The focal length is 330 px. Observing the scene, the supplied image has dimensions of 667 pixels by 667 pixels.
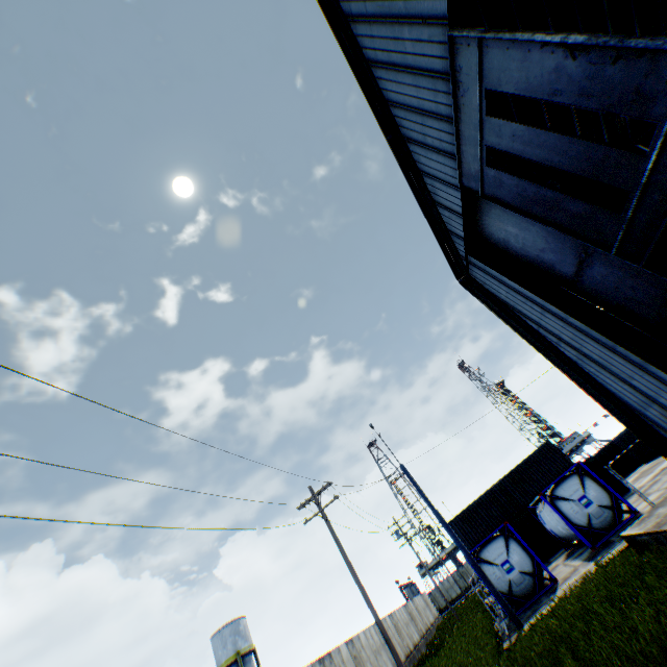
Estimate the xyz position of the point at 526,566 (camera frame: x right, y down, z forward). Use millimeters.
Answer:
(9664, 11644, 16672)

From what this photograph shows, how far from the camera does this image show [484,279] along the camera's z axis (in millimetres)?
15312

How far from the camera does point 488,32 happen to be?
7762 millimetres

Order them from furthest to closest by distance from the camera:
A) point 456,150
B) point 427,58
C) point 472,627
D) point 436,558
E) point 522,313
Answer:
1. point 436,558
2. point 472,627
3. point 522,313
4. point 456,150
5. point 427,58

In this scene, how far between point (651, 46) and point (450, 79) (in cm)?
489

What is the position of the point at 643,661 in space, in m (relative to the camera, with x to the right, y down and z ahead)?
(5.04, 5.33, 5.42)

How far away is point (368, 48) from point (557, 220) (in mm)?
8770

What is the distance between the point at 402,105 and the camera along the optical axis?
1215 cm

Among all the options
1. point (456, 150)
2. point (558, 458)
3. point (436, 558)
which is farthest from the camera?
point (436, 558)

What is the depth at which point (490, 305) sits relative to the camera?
15.9 meters

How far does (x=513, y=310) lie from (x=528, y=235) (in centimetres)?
410

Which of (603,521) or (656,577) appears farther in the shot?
(603,521)

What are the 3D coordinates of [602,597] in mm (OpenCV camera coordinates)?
(7737, 7588, 9578)

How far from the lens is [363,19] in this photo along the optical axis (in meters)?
11.0

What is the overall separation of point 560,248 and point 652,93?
18.1 feet

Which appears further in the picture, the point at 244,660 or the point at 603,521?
the point at 244,660

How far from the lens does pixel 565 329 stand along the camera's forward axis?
1275cm

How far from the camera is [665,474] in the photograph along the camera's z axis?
766 inches

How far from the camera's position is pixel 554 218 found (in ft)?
31.4

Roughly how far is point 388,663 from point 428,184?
29.8m

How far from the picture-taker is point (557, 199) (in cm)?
912

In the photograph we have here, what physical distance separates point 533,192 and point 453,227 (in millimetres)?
5008

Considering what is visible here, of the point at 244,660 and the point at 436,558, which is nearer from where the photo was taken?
the point at 244,660
